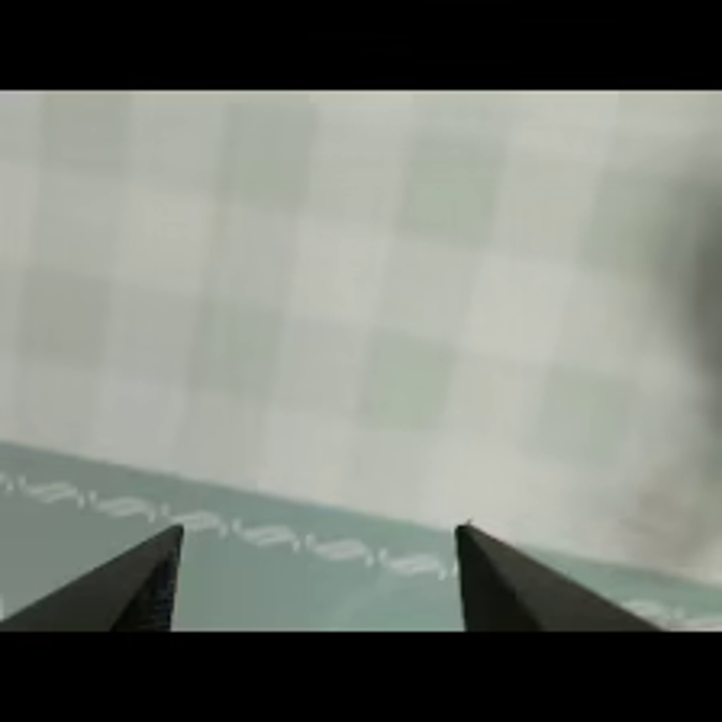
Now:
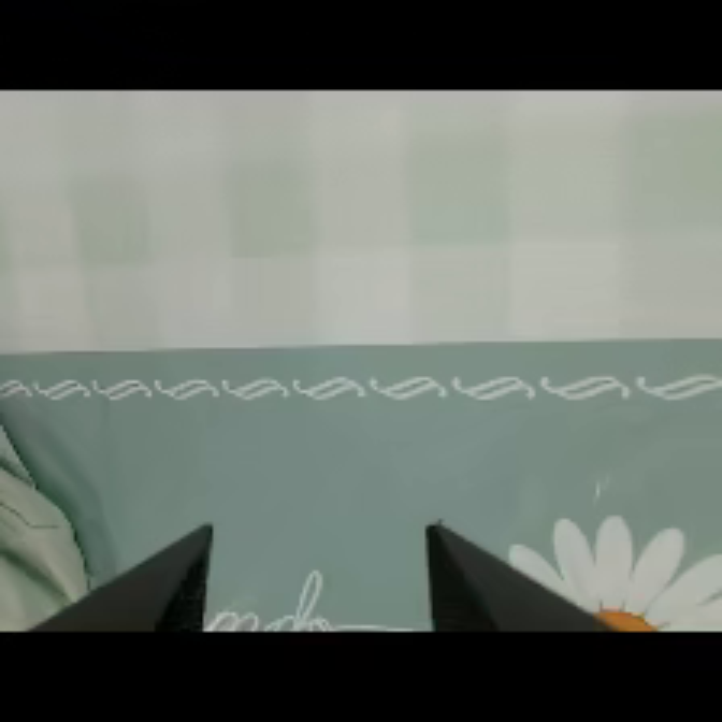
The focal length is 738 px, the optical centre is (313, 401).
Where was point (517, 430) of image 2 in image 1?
hidden
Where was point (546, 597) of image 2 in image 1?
on the gripper
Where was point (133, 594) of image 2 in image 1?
on the gripper
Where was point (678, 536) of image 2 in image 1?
out of view
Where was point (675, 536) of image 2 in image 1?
out of view
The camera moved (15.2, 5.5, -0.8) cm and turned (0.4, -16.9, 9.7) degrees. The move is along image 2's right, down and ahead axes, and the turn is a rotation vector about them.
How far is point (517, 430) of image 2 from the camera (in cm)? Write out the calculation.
In image 1: hidden, so can't triangulate
Depth by eye ~ 30.5 cm
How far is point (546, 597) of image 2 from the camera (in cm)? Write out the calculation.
In image 1: it moves with the camera, so can't triangulate
Depth by eye ~ 14.6 cm
